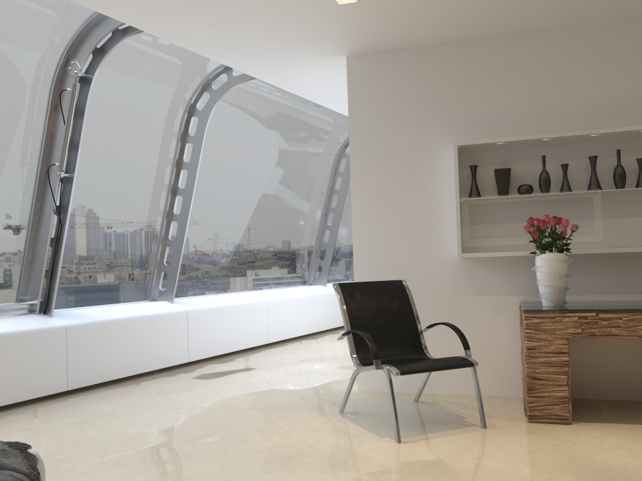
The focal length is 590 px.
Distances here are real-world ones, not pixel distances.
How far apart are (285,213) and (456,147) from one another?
4.33 meters

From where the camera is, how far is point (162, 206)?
661 centimetres

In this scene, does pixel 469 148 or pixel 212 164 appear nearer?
pixel 469 148

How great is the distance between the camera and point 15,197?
202 inches

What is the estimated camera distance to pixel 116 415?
14.8ft

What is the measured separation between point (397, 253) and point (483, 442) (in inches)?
72.5

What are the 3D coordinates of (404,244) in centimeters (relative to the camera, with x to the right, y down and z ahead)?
(70, 3, 499)

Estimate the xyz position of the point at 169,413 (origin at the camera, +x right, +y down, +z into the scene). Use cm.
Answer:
(-115, 132, 450)

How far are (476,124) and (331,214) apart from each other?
5218mm

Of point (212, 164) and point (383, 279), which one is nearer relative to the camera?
point (383, 279)

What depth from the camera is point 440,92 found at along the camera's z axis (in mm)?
4934

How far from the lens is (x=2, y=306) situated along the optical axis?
16.7ft

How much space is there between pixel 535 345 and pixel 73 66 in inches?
170

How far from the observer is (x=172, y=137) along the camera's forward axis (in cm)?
649

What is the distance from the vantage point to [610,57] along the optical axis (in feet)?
15.0

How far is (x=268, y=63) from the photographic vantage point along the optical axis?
5.31 metres

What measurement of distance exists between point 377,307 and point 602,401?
183cm

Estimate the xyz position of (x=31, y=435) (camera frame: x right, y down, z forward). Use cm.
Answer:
(-198, 133, 404)

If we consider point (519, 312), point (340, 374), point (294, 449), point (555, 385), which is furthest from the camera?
point (340, 374)

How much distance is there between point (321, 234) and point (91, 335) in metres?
4.85

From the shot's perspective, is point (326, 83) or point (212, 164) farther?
point (212, 164)

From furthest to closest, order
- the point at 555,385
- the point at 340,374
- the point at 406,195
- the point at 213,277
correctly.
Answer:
the point at 213,277 > the point at 340,374 > the point at 406,195 > the point at 555,385

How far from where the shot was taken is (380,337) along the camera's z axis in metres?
4.35
